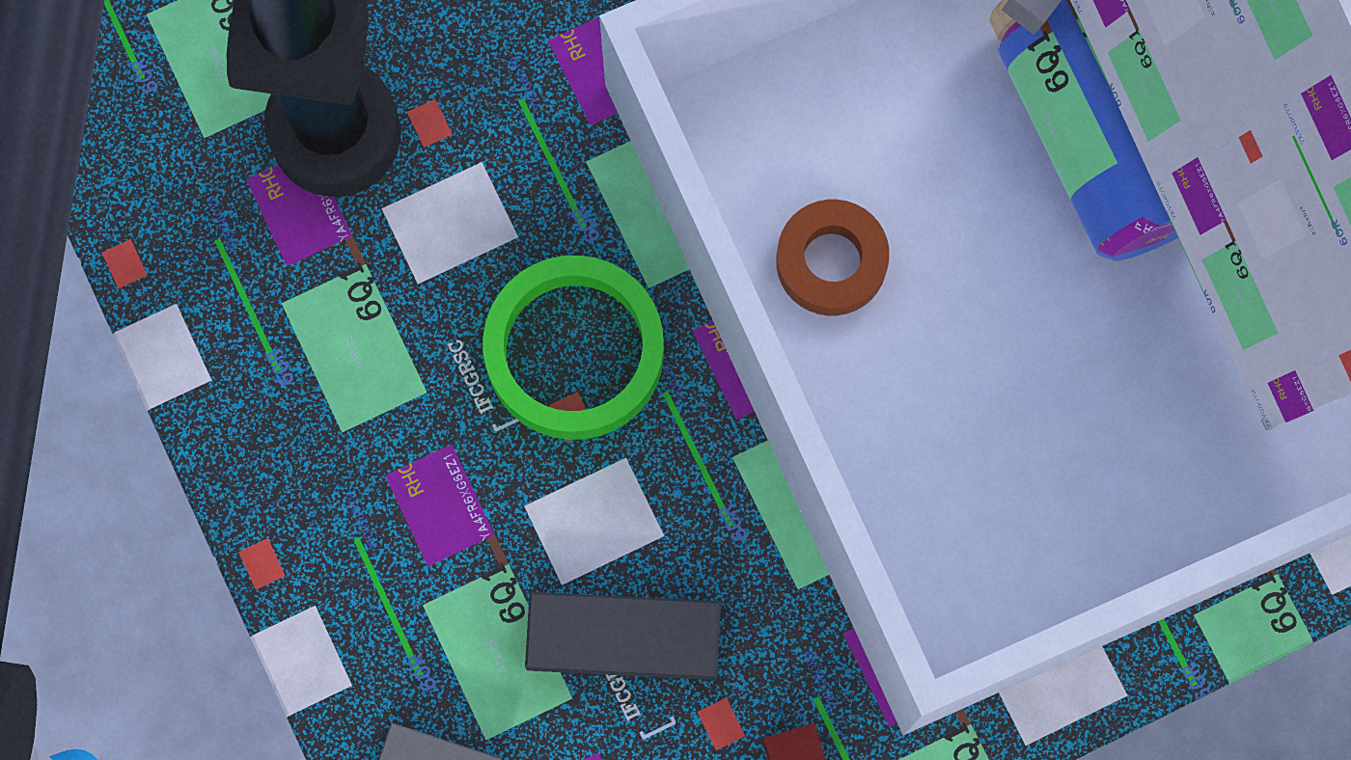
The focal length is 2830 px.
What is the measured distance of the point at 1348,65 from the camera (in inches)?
52.49

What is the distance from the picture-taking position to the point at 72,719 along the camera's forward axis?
218.5cm

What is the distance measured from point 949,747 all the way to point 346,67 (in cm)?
48.4

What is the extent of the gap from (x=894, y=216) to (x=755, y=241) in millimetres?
79

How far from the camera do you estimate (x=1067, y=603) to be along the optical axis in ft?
5.032

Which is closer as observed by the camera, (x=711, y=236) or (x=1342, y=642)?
(x=711, y=236)

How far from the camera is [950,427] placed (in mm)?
1554

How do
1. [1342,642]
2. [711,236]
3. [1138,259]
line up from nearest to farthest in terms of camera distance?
[711,236] → [1138,259] → [1342,642]

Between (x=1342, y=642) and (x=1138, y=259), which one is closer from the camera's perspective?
(x=1138, y=259)

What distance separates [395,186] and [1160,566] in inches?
18.62

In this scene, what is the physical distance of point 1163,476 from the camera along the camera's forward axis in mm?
1548

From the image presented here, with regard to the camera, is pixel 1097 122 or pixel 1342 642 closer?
pixel 1097 122

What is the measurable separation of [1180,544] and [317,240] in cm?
50.5

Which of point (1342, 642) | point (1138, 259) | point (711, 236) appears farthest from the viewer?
point (1342, 642)

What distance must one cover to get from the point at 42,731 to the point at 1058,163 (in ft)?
3.366

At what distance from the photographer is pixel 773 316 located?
5.139 feet

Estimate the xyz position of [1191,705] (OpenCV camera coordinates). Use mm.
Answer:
(399, 252, 2186)

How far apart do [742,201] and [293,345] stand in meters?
0.262

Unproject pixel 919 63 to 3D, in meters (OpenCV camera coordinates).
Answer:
(0.138, -0.179, 1.596)

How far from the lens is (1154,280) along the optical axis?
1.570 meters

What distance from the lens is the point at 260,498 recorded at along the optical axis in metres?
1.549

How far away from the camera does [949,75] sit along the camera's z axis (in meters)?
1.595

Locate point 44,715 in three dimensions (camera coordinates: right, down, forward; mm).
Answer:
(-488, 259, 2185)
